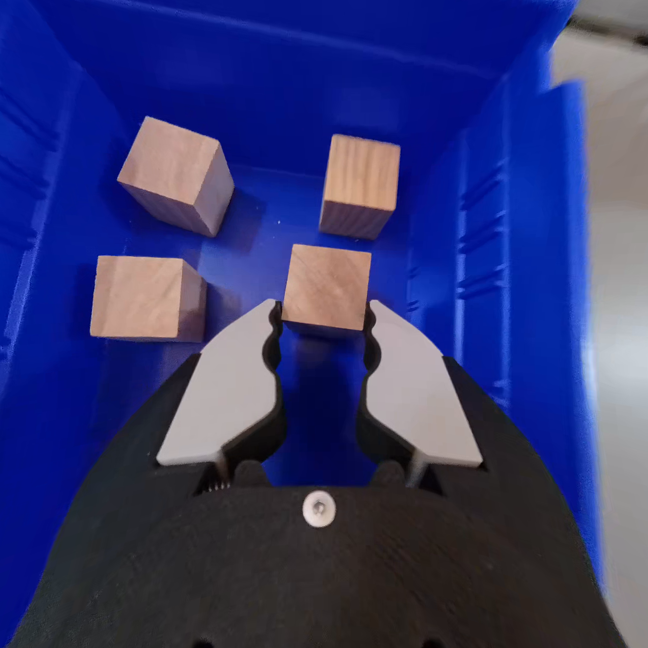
Which one is less deep in the scene, point [202, 198] or point [493, 261]?
A: point [493, 261]
B: point [202, 198]
-> A
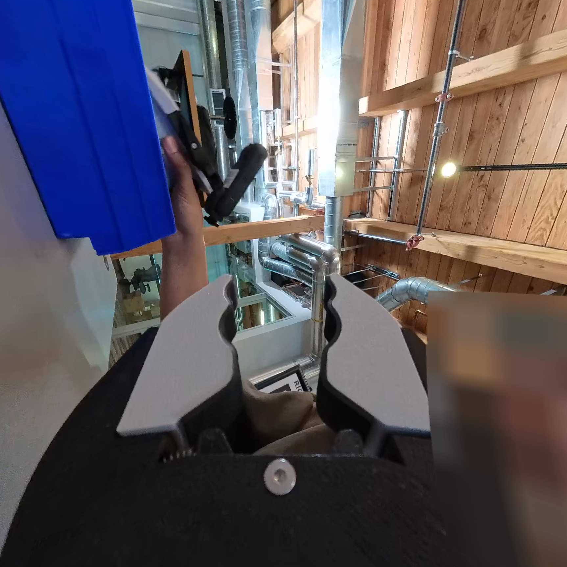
Which one is less deep in the scene, point [534, 203] or point [315, 129]?
A: point [315, 129]
B: point [534, 203]
-> B
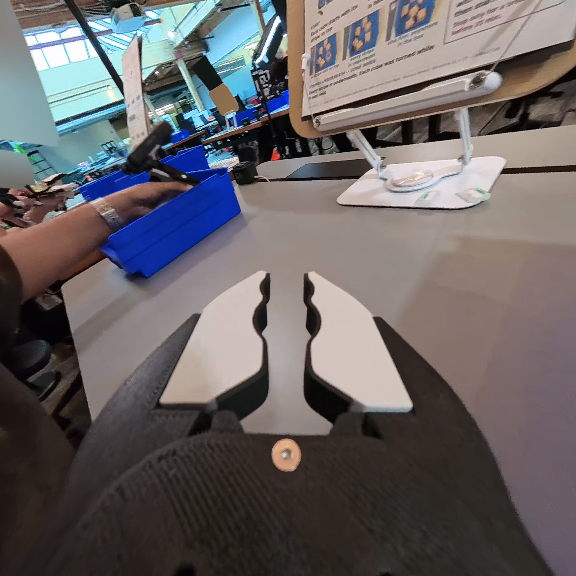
Which one is less deep in the scene, point [12, 295] or point [517, 385]?
A: point [12, 295]
B: point [517, 385]
-> B
